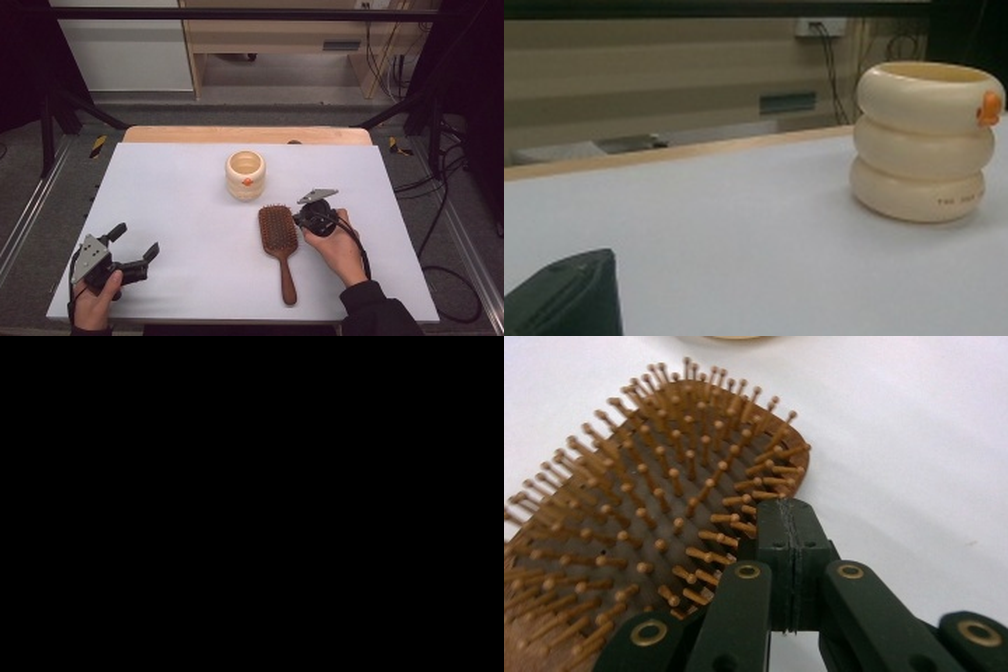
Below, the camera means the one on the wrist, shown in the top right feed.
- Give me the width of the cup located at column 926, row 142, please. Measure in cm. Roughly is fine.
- Best guess: 10 centimeters.
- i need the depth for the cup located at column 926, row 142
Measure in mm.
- It's 322 millimeters away.
